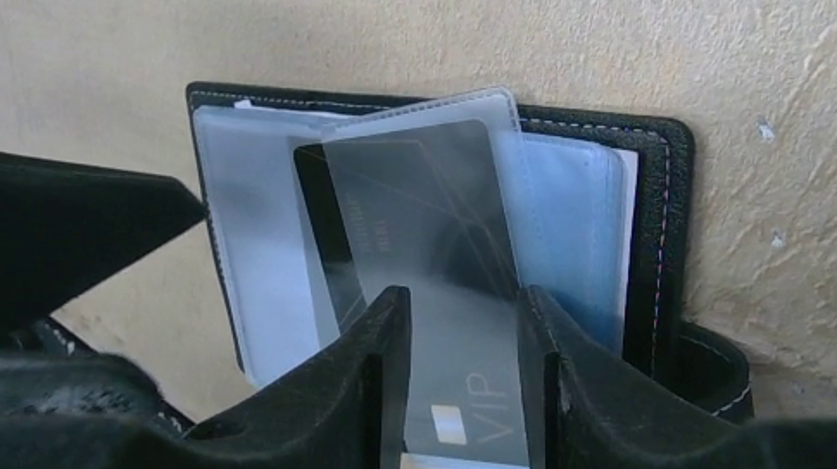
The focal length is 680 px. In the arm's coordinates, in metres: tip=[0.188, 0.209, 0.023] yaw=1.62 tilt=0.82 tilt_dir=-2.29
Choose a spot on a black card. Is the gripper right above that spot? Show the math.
Black card: pixel (408, 211)
Spot straight below the gripper: (482, 290)
Error right in the image ≈ -0.020 m
Error up in the image ≈ 0.016 m
Image right, in the arm's axes = (cos(yaw), sin(yaw)) = (cos(1.62), sin(1.62)) = (-0.049, 0.999)
Image up, in the arm's axes = (-sin(yaw), cos(yaw)) = (-0.999, -0.049)
Move = error right · image right + error up · image up = -0.020 · (-0.049, 0.999) + 0.016 · (-0.999, -0.049) = (-0.015, -0.021) m
New position = tip + move = (0.188, 0.209) + (-0.015, -0.021) = (0.173, 0.188) m
Length of the move = √((-0.015)² + (-0.021)²) = 0.026 m
Lined up (within 0.02 m)? 0.026 ≥ 0.02, so no
